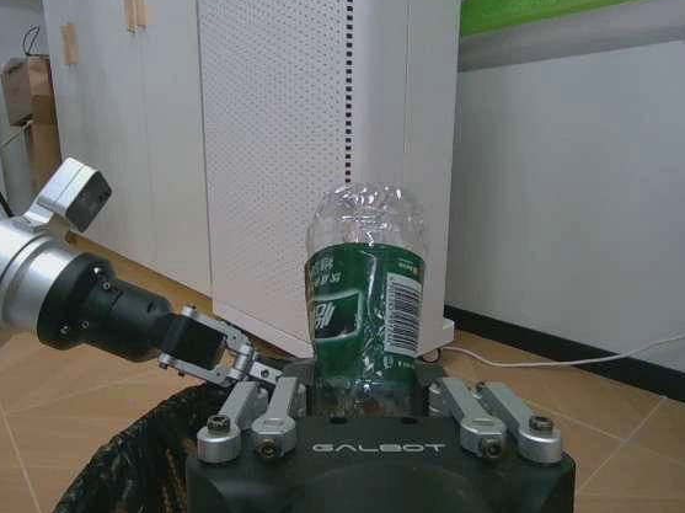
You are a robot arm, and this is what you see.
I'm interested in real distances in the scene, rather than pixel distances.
dist pixel <562, 102> to pixel <599, 240> = 31.1 centimetres
camera-to-pixel <599, 240> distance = 103.5 centimetres
pixel <534, 186> distance from viewpoint = 112.6 centimetres
